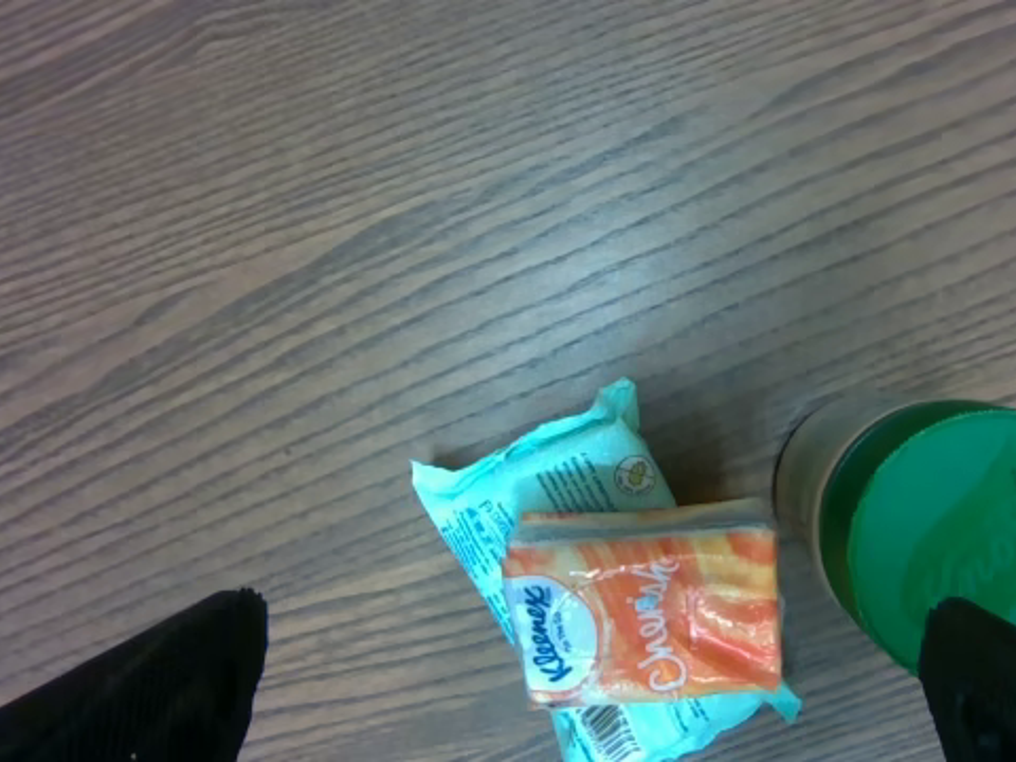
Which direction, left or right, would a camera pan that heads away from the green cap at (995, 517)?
left
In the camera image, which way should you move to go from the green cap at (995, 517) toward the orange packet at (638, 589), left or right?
left
